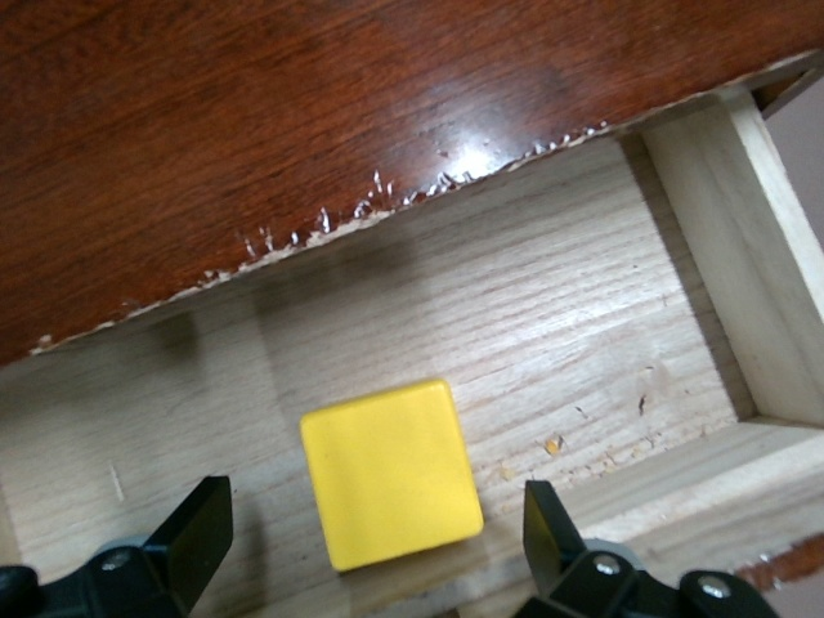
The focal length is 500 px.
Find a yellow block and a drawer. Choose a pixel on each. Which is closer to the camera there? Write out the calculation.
Yellow block: pixel (395, 495), depth ≈ 15.6 cm
Drawer: pixel (613, 296), depth ≈ 21.1 cm
Compare the depths: 15.6 < 21.1
Answer: yellow block
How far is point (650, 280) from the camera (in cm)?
21.2
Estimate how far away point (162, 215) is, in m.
0.126
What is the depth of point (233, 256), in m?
0.124
